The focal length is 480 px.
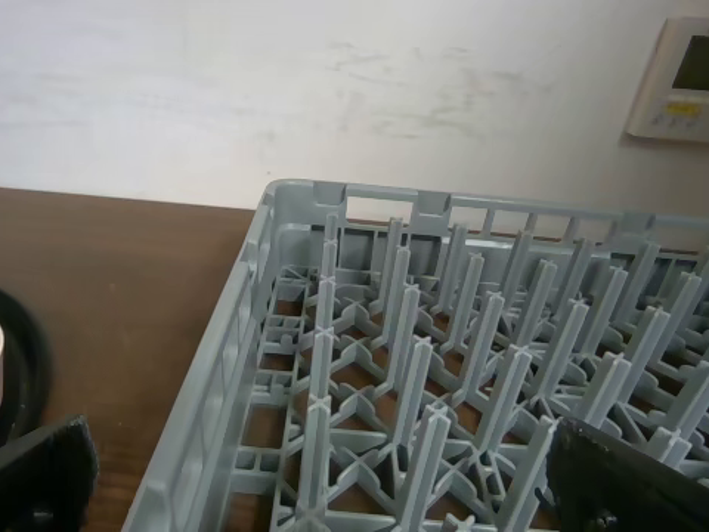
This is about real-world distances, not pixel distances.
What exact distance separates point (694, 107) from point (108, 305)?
668 millimetres

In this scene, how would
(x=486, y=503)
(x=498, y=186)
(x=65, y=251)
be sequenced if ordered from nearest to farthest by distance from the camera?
(x=486, y=503), (x=65, y=251), (x=498, y=186)

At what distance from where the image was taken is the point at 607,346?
0.420 metres

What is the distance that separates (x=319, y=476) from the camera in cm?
23.7

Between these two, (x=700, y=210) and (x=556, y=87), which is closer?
(x=556, y=87)

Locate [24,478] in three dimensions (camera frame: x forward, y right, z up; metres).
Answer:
(0.070, -0.051, -0.033)

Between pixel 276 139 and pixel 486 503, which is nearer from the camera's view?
pixel 486 503

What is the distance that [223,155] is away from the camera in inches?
23.31

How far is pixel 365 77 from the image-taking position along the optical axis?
1.807 ft

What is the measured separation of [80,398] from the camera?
0.315 metres

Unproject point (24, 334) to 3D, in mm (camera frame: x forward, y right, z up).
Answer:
(341, -248, -52)

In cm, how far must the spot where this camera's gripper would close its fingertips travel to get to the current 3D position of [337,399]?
22.9

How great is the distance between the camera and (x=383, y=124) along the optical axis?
57.8 centimetres

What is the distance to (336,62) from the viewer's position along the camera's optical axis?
0.543m

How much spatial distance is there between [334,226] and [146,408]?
218 mm

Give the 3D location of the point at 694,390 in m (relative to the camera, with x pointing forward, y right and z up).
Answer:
(0.314, 0.213, -0.078)

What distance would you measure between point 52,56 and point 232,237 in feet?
0.980

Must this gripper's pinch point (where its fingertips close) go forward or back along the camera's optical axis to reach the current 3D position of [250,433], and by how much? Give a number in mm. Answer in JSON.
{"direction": "forward", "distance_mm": 195}

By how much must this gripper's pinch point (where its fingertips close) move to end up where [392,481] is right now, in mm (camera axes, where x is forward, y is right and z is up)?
(171, 27, -84)

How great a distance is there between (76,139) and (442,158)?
0.460m

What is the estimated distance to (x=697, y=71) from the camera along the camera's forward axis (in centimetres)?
55.6

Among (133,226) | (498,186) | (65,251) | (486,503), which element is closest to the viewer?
(486,503)

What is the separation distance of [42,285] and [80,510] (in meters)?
0.412

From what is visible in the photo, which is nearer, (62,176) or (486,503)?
(486,503)

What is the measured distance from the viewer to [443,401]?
1.099ft

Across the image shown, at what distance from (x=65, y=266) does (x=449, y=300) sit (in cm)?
37.5

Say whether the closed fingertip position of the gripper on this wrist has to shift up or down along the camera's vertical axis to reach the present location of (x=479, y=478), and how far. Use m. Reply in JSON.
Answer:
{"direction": "down", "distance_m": 0.084}
